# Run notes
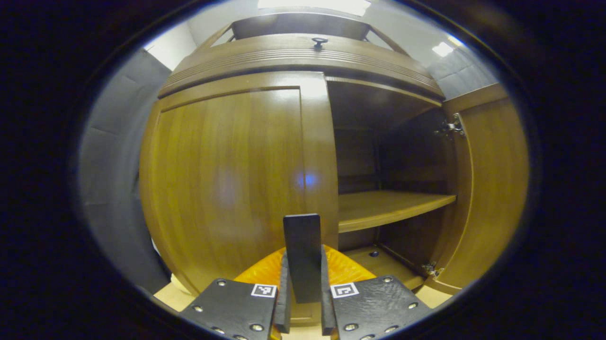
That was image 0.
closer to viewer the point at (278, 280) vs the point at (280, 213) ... point at (278, 280)
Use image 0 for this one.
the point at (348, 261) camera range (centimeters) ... 9.7
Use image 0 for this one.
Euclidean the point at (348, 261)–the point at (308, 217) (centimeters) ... 5.5
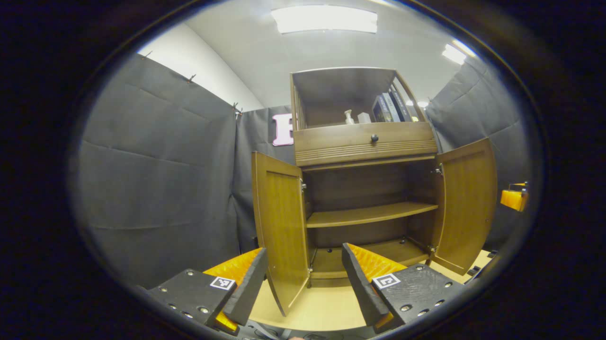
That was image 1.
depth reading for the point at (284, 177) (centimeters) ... 8.1
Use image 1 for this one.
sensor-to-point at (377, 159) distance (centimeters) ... 10.0
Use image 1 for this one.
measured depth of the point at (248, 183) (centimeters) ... 23.9
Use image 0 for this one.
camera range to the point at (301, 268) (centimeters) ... 10.3
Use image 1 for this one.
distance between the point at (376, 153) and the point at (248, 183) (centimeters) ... 20.3
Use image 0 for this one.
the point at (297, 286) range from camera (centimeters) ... 9.6
